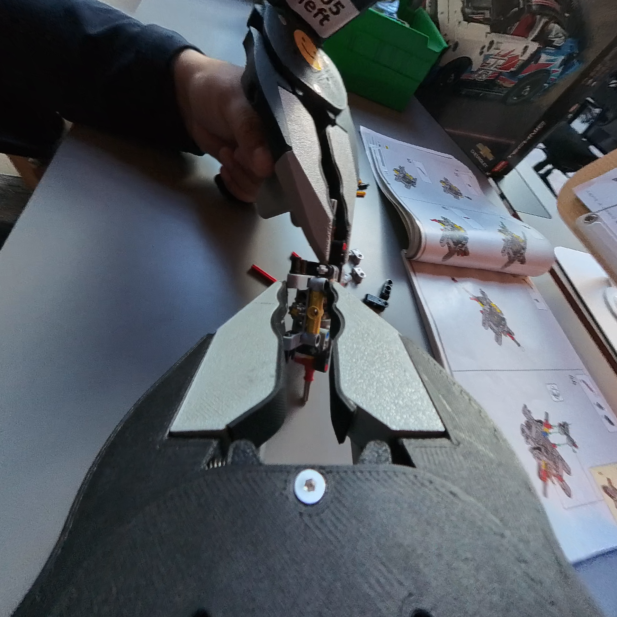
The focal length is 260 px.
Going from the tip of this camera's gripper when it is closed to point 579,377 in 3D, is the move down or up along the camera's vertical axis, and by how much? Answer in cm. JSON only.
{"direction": "down", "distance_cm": 8.6}

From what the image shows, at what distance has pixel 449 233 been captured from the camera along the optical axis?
0.904 ft

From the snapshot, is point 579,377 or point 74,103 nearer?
point 74,103

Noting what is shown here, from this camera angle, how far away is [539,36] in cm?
37.2

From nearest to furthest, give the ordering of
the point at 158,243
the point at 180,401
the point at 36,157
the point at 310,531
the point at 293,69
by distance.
the point at 310,531, the point at 180,401, the point at 293,69, the point at 158,243, the point at 36,157

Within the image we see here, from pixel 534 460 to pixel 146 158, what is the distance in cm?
43.7

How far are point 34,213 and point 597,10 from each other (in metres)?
0.65

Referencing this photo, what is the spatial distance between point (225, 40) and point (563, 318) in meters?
0.65

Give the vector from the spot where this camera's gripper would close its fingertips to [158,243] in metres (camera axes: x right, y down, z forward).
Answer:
(-0.122, -0.039, 0.059)

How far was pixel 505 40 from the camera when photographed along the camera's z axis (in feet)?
1.33

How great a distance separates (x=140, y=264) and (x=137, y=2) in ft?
7.63

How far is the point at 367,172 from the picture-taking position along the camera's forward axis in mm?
357

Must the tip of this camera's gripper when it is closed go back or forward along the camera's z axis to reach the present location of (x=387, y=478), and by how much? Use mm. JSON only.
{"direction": "back", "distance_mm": 102}

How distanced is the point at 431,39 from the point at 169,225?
0.56 m

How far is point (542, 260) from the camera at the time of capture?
1.013 feet

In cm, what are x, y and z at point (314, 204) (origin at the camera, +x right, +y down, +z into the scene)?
(0.4, -6.1, 15.3)

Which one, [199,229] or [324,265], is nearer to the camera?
[324,265]

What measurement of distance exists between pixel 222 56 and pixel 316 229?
0.44m

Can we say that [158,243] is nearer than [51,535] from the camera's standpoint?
No

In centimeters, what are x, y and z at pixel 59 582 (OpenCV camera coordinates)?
(-4.0, 4.4, 4.1)

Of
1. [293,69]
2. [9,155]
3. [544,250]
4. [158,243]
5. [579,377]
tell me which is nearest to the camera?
[293,69]

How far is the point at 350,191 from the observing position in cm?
17.6

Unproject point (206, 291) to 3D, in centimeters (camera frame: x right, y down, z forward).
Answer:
(-8.0, -1.4, 20.3)

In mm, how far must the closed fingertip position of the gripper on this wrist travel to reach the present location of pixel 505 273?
303

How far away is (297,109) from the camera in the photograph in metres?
0.16

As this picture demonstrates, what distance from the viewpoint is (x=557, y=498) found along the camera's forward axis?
0.20 metres

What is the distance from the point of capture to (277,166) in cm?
15.2
